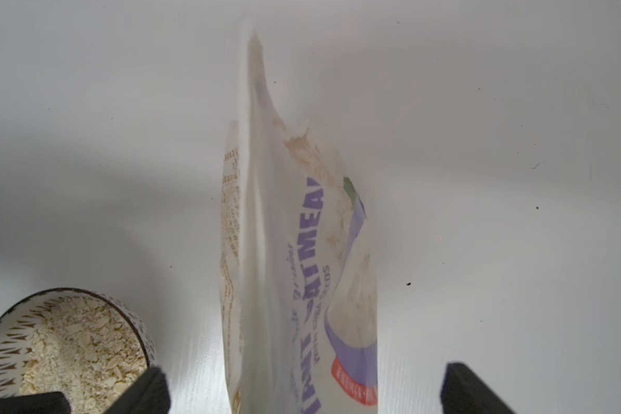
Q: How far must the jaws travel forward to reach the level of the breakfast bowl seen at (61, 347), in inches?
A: Roughly 4.6 in ahead of the tips.
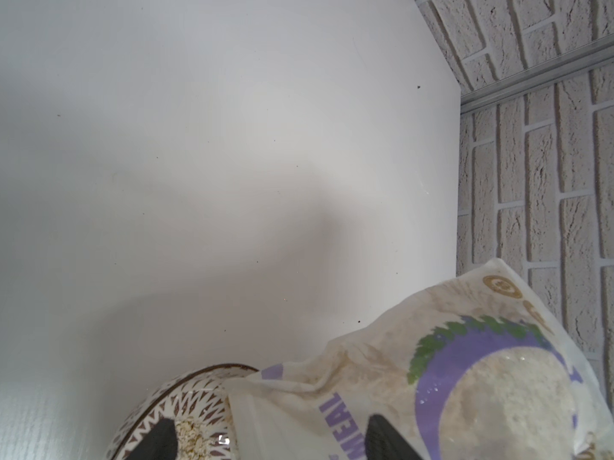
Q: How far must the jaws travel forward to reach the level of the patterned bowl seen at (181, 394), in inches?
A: Roughly 1.5 in ahead of the tips.
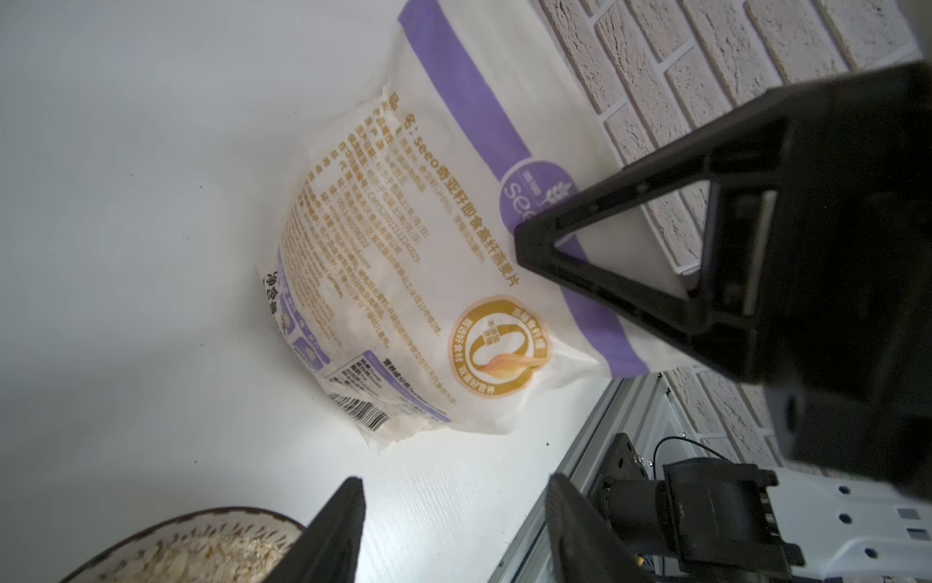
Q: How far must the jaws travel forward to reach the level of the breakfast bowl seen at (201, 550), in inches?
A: Roughly 0.4 in ahead of the tips.
